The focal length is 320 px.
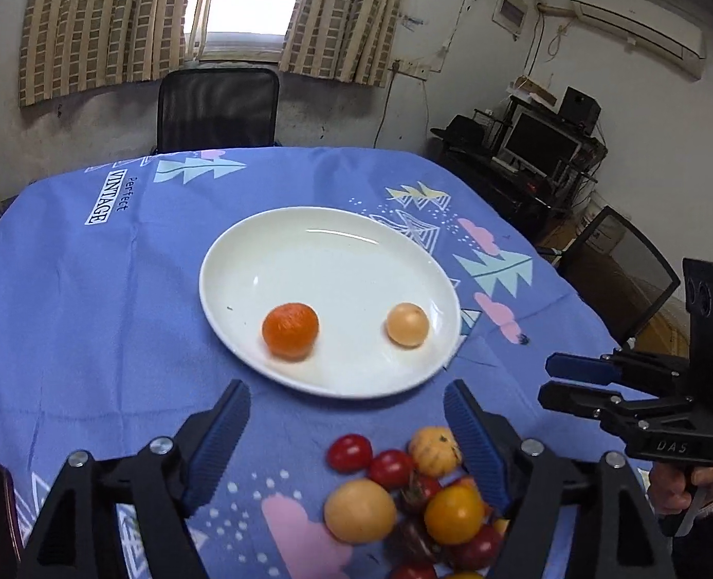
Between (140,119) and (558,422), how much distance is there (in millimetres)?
1481

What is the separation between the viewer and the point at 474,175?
4.493ft

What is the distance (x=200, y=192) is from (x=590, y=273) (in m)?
1.478

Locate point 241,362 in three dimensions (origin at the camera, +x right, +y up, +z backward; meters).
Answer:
(-0.093, -0.059, -0.239)

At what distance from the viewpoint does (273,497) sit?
174mm

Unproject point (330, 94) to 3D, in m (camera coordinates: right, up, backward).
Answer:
(-0.109, 0.884, -1.233)

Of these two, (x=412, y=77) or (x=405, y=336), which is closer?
(x=405, y=336)

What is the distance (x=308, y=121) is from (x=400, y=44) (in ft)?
1.958

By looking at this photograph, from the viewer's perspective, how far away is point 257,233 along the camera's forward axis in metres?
0.336

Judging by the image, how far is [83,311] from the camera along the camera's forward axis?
0.717 feet

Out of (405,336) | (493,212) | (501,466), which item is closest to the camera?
(501,466)

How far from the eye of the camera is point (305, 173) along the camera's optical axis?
1.697 feet

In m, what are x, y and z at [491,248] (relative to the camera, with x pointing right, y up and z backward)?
(0.226, 0.070, -0.491)

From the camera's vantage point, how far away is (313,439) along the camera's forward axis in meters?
0.212

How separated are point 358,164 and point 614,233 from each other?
4.638ft

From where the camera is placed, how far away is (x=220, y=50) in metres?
0.880

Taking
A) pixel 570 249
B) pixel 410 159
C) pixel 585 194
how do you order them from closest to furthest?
pixel 410 159
pixel 570 249
pixel 585 194

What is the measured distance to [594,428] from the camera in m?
0.269

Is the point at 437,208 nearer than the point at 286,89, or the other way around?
the point at 437,208

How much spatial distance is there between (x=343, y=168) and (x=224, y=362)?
448 mm

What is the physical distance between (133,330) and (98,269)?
4.15 inches

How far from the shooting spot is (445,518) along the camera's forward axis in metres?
0.141

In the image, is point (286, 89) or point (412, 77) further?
point (412, 77)
